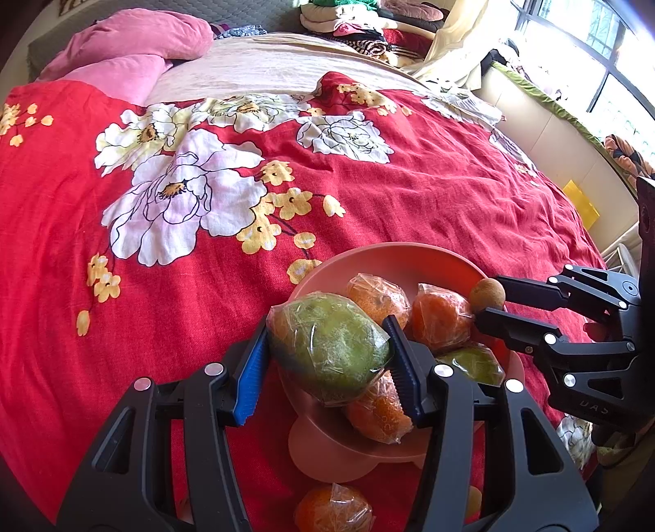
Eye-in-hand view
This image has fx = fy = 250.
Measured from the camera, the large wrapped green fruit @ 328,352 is 3.4 inches away.
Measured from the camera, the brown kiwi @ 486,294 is 5.2 inches away.
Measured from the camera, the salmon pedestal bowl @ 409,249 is 6.3 inches away.
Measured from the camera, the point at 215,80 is 15.7 inches away.
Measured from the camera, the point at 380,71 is 22.9 inches away.
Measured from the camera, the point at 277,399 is 4.5 inches away.
